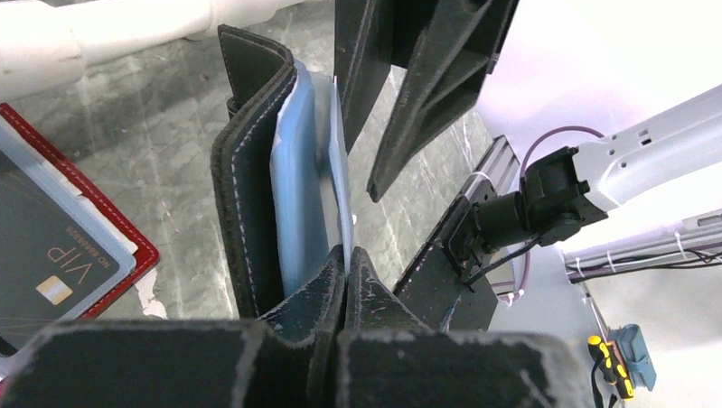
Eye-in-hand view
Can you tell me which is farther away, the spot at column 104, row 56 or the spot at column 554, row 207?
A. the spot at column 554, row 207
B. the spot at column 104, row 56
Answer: A
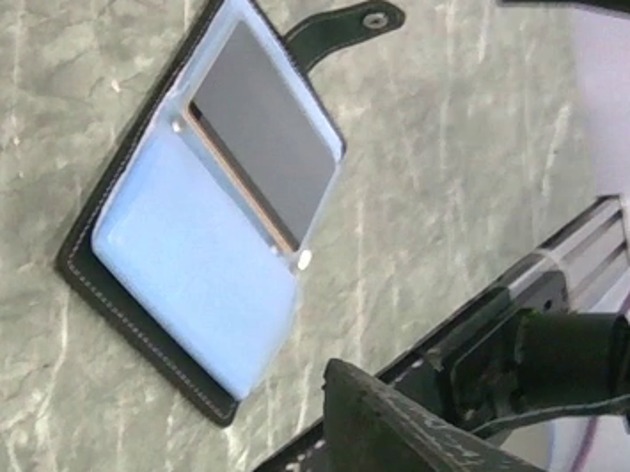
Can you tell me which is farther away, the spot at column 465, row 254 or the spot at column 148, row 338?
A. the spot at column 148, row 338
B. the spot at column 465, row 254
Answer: B
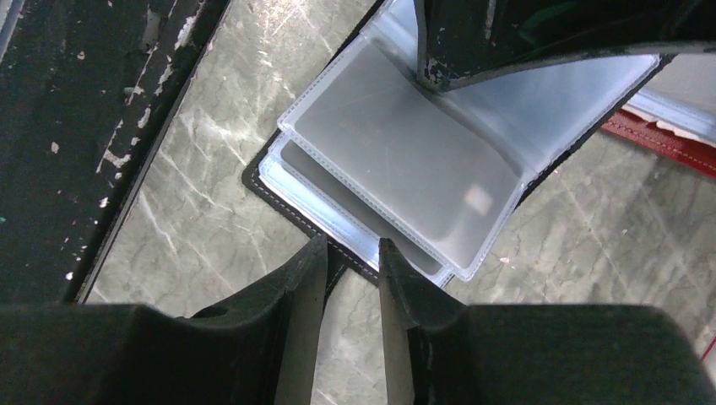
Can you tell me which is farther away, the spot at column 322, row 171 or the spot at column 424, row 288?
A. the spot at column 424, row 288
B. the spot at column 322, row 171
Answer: B
